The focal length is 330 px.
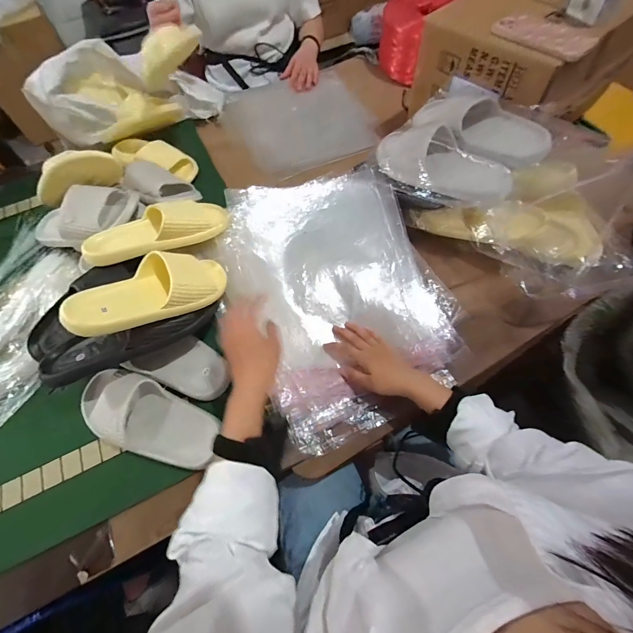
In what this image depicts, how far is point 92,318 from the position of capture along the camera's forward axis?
1.517 ft

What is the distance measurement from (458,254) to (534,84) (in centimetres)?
30.2

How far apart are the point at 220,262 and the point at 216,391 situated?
226mm

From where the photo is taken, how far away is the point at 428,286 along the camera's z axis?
22.51 inches

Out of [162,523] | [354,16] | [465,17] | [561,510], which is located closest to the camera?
[561,510]

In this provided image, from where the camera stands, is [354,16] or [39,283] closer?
[39,283]

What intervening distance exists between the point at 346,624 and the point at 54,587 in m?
0.45

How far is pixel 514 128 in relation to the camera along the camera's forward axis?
0.57 meters

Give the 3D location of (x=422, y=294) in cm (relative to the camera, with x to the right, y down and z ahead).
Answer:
(18.0, -3.7, 56.7)

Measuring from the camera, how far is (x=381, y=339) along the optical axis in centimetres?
55.8

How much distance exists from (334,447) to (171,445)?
250 mm

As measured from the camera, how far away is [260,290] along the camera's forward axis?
22.23 inches

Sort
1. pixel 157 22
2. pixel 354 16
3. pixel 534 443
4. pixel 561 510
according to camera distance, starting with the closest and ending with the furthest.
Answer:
1. pixel 561 510
2. pixel 534 443
3. pixel 157 22
4. pixel 354 16

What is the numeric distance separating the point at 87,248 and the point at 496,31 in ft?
2.55

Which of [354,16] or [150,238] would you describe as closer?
[150,238]

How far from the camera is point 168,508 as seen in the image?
49.1 centimetres

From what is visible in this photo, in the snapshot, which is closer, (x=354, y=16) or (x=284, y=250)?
(x=284, y=250)

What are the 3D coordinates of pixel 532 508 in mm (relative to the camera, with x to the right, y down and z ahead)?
(159, 141, 246)

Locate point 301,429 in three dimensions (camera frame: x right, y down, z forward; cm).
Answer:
(-2.3, 17.6, 52.2)

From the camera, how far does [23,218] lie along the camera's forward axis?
0.77 metres

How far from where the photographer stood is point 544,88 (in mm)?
561

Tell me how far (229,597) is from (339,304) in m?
0.41

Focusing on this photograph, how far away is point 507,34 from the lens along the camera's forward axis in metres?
0.55
